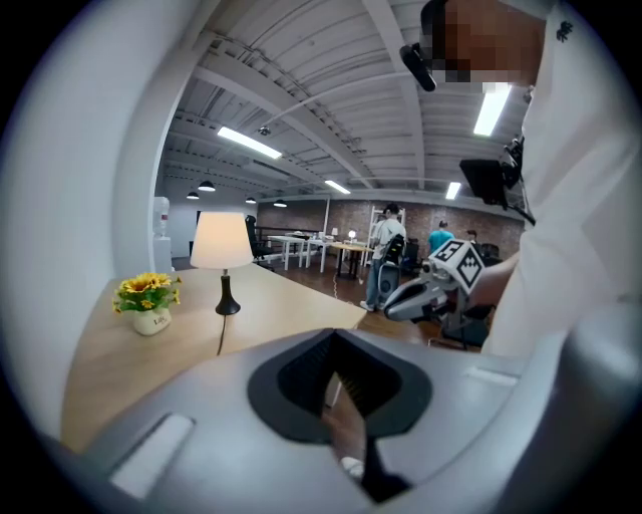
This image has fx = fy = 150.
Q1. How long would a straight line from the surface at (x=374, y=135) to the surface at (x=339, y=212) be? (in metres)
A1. ~2.77 m.

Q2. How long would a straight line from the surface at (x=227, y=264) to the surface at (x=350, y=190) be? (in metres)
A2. ~4.83 m.

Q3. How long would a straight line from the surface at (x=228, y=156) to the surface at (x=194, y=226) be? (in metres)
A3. ~2.56 m.

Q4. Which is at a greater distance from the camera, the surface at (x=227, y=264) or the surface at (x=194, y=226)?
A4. The surface at (x=194, y=226).

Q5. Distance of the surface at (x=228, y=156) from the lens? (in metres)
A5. ~3.24 m.

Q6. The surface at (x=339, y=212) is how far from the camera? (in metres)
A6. ~4.85 m.

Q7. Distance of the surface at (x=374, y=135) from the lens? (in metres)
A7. ~2.21 m.

